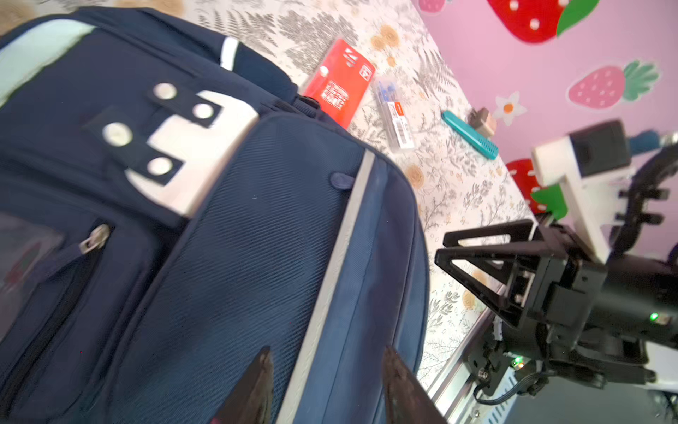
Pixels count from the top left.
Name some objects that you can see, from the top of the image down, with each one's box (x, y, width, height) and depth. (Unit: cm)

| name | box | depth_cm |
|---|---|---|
| navy blue backpack | [0, 7, 429, 417] | 17.8 |
| red box | [303, 39, 72, 89] | 37.0 |
| clear plastic pack | [371, 77, 45, 76] | 38.4 |
| small brown block | [469, 108, 28, 31] | 46.4 |

